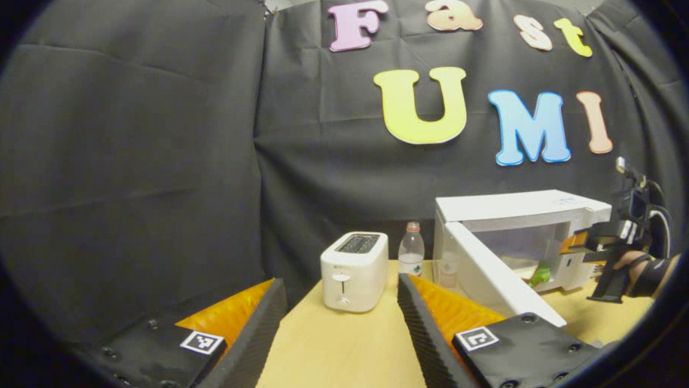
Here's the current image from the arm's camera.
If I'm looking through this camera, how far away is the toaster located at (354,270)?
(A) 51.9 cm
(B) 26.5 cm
A
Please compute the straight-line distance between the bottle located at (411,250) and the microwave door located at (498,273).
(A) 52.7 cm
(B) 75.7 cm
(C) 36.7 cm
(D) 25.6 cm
C
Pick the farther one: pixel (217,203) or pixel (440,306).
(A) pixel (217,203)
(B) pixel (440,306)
A
